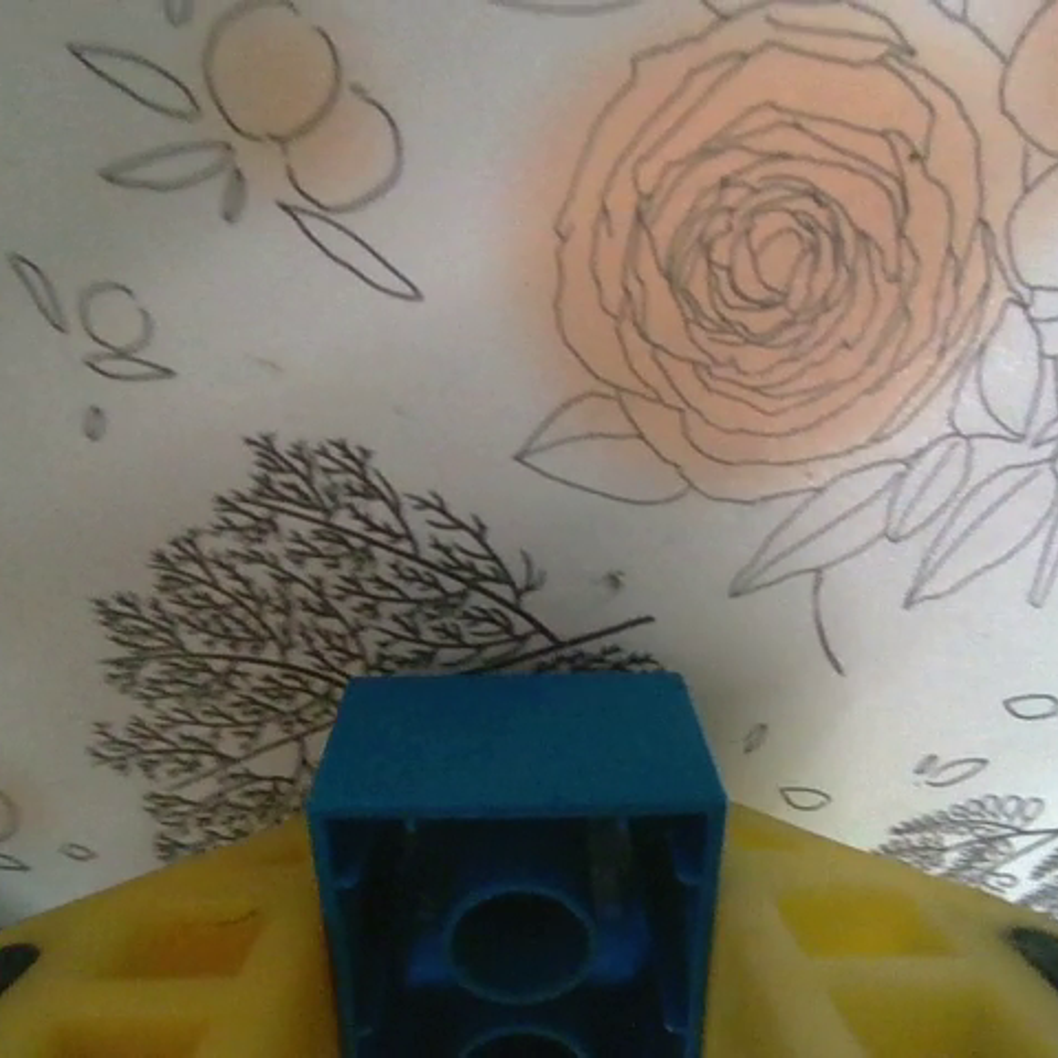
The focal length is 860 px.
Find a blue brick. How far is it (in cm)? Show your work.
Pixel: (514, 849)
Edge pixels: (316, 865), (719, 865)
Span in the image = 719 - 316 = 403 px
True span ~ 3.2 cm
Depth = focal length * true span / span in the image = 860 * 3.2 / 403 = 6.8 cm
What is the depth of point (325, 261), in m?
0.072
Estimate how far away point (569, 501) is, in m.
0.080
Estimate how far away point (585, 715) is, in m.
0.077
